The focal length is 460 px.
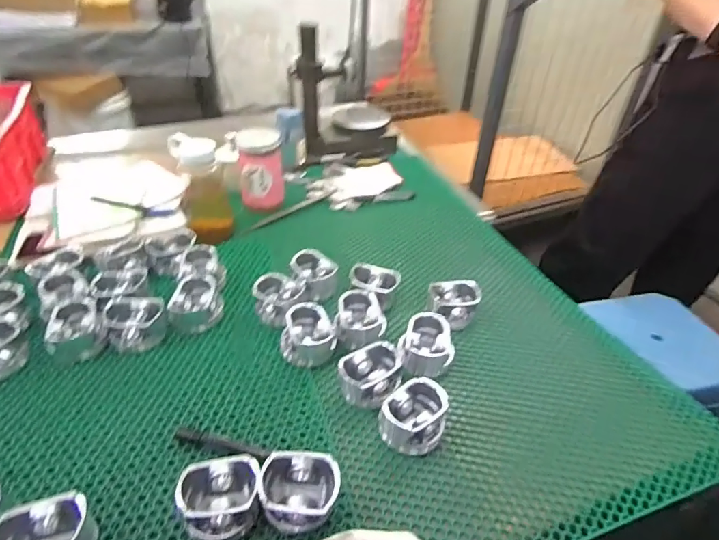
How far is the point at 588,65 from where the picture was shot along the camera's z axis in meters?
1.467

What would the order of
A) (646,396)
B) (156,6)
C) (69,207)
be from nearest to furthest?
(646,396), (69,207), (156,6)

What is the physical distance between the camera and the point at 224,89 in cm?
246.0

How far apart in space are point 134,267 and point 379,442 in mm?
473

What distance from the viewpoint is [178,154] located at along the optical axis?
0.768 m

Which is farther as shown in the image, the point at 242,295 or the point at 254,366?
the point at 242,295

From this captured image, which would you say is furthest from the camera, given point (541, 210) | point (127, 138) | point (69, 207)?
point (541, 210)

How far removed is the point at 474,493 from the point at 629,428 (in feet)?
0.730

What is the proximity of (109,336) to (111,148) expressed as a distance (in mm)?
800

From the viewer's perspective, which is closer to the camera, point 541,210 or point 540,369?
point 540,369

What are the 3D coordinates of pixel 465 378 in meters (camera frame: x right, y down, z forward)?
(0.144, 0.148, 0.628)

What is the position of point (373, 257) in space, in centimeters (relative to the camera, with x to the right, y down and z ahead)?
(2.7, -2.3, 85.3)

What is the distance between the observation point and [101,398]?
576 millimetres

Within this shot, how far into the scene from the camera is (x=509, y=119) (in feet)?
5.001

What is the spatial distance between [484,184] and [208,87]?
1.564m

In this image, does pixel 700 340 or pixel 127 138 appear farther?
pixel 127 138

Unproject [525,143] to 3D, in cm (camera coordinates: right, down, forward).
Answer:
(58.1, -44.4, 161.3)

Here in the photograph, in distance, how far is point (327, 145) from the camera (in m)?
1.151

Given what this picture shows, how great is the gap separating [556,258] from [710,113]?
459 mm

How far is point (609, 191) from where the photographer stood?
3.717 ft

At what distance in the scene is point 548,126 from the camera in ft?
5.272

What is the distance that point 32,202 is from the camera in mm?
874

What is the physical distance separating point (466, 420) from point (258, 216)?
565 millimetres
